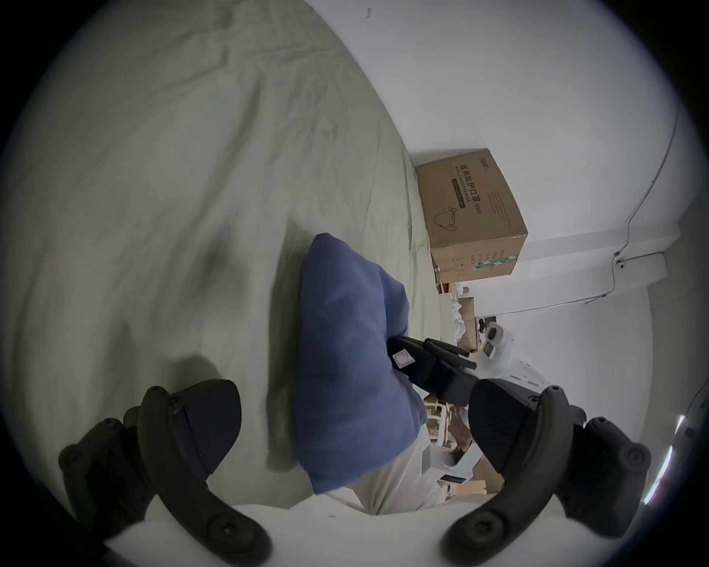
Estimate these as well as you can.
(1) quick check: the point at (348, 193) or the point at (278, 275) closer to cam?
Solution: the point at (278, 275)
